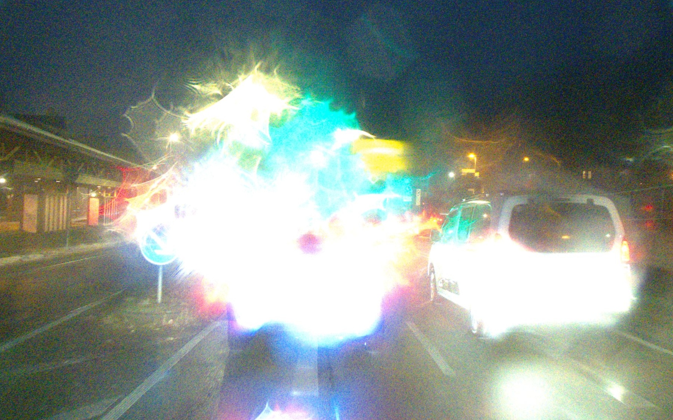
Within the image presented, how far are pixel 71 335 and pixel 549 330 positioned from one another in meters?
5.82

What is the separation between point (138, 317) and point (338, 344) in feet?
12.1

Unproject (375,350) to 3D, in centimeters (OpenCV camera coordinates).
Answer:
(39, 135, 609)

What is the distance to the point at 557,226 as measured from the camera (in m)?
6.98

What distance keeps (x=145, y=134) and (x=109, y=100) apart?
0.67 metres

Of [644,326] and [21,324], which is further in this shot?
[21,324]

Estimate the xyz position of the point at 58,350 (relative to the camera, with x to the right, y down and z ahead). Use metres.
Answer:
(-3.08, 1.49, 6.71)

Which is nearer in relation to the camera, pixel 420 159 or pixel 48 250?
pixel 48 250

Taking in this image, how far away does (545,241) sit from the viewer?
6.88m

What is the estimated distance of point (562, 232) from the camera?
6.94 meters

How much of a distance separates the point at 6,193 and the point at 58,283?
52.8 m

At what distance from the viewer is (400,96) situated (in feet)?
141

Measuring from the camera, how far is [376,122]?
142 ft

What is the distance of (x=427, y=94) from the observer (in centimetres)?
4270

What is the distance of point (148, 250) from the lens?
8821mm

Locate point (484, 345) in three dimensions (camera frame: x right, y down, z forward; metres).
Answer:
(1.71, 1.49, 7.01)

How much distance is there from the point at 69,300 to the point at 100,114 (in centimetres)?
365

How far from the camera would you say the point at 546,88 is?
270 inches

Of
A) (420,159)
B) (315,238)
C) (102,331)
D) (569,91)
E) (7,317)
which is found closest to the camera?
(315,238)

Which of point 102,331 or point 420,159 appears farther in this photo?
point 420,159

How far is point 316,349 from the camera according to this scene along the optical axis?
5.99 meters

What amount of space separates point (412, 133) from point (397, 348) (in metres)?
38.0

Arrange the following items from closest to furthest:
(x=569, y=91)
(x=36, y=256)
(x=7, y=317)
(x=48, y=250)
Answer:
1. (x=569, y=91)
2. (x=7, y=317)
3. (x=36, y=256)
4. (x=48, y=250)
